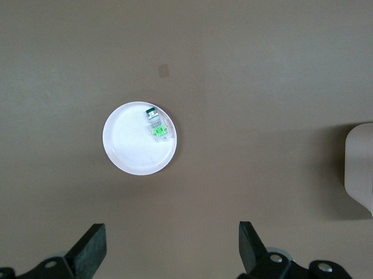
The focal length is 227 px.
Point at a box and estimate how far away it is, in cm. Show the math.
Pixel: (359, 168)
Edges: (358, 125), (358, 202)
Apparent span = 202 - 125 = 77 px
Actual span ≈ 17.9 cm
Depth = focal length × actual span / apparent span = 227 × 17.9 / 77 = 52.8 cm
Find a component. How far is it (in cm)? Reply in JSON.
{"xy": [155, 124], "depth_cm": 54.4}
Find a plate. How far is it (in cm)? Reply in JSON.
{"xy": [129, 152], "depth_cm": 58.0}
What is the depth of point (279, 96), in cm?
55.0
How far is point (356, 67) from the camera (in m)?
0.54
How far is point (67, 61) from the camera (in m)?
0.55
